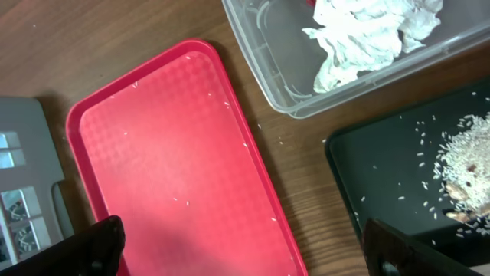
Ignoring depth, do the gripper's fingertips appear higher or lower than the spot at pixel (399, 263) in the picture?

Higher

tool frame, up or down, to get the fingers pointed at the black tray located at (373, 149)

down

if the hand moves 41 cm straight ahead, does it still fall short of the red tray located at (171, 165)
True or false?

False

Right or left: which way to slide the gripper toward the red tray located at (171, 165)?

left

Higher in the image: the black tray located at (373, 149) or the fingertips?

The black tray located at (373, 149)

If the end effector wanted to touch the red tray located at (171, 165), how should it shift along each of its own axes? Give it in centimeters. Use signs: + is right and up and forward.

(-11.4, -13.0, +26.4)

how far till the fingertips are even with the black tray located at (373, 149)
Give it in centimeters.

21.4

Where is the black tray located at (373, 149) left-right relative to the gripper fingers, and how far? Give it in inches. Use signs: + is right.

+6.6

